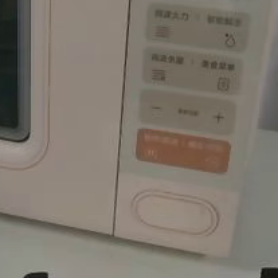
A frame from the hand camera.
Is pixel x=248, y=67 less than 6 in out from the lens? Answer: nope
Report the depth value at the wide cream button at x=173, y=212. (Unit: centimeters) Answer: 35 cm
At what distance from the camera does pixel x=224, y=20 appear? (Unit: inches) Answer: 12 in
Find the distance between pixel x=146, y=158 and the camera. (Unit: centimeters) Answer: 34 cm
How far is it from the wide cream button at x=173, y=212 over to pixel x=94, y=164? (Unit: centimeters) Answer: 6 cm
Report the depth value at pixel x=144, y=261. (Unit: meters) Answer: 0.37 m
